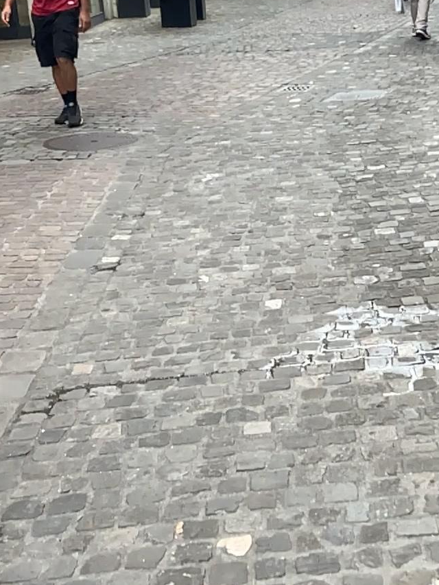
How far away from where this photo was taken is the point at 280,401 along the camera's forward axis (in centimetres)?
334

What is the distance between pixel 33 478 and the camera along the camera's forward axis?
306cm

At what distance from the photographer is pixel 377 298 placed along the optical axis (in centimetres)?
411

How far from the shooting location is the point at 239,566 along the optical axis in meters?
2.49

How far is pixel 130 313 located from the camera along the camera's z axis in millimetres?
4272

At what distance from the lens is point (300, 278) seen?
4.46 m

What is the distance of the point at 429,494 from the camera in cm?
267
